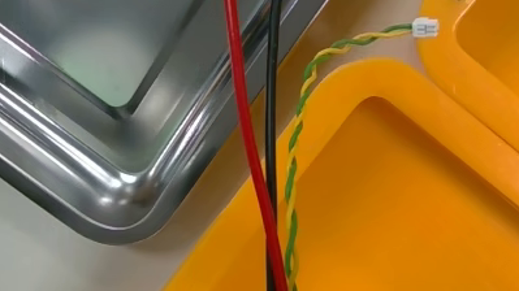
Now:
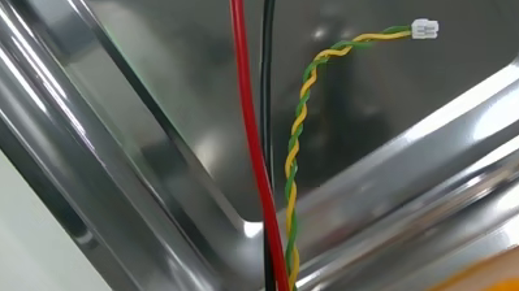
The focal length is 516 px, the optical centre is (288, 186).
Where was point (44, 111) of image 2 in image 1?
out of view
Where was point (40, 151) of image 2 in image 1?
out of view
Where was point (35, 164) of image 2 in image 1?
out of view
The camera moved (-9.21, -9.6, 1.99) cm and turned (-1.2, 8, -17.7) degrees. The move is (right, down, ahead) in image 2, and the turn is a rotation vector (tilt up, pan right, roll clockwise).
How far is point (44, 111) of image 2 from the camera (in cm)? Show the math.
In image 1: out of view, so can't triangulate
Estimated depth ≈ 22.3 cm
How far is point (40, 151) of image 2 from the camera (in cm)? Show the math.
In image 1: out of view, so can't triangulate
Estimated depth ≈ 21.3 cm
